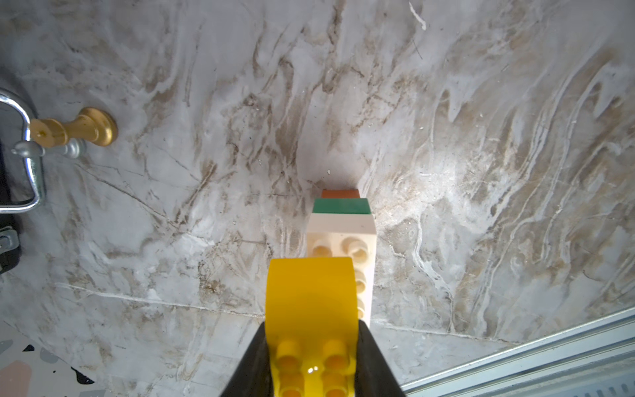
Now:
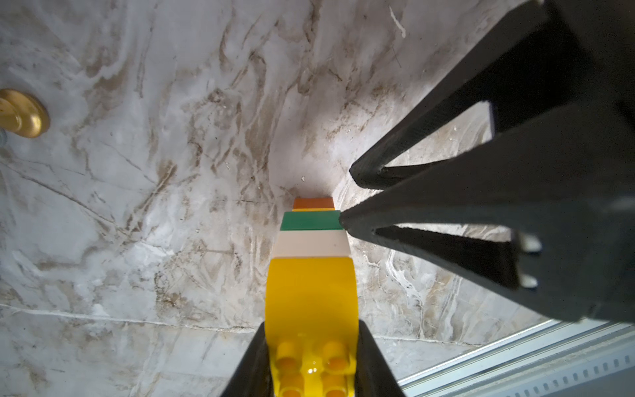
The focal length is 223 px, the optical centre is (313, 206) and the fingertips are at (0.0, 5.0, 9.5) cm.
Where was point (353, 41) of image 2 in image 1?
[374, 39]
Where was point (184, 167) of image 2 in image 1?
[223, 165]
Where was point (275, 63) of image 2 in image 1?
[302, 66]
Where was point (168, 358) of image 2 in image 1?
[209, 341]
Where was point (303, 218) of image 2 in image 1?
[331, 202]
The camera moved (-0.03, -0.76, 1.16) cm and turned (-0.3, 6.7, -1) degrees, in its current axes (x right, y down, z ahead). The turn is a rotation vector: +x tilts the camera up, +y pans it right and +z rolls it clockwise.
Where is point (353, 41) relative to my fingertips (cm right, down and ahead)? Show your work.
Match in image 1: (374, 39)
Lens distortion: small
Without the rotation = (374, 39) rotated by (0.3, -6.7, 1) degrees = (350, 42)
Shift in x = 350 - 353 = -3 px, too small to triangulate
Depth by eye ≈ 14.1 cm
Right of the camera ≈ 2.5 cm
Down from the camera ≈ -9.7 cm
From the fingertips = (right, down, depth) - fingertips = (2.5, -9.7, 14.1) - (0.0, 5.0, 9.5) = (2.5, -14.7, 4.6) cm
Would closing now pinch that exact spot? no
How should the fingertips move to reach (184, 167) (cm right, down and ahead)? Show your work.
Match in image 1: (223, 165)
Lens distortion: small
Without the rotation = (223, 165) rotated by (0.3, -6.7, 1) degrees = (192, 160)
Shift in x = 192 - 184 = 8 px, too small to triangulate
Depth by eye ≈ 17.4 cm
Right of the camera ≈ -10.1 cm
Down from the camera ≈ -2.8 cm
From the fingertips = (right, down, depth) - fingertips = (-10.1, -2.8, 17.4) - (0.0, 5.0, 9.5) = (-10.1, -7.8, 7.9) cm
Would closing now pinch that exact spot? no
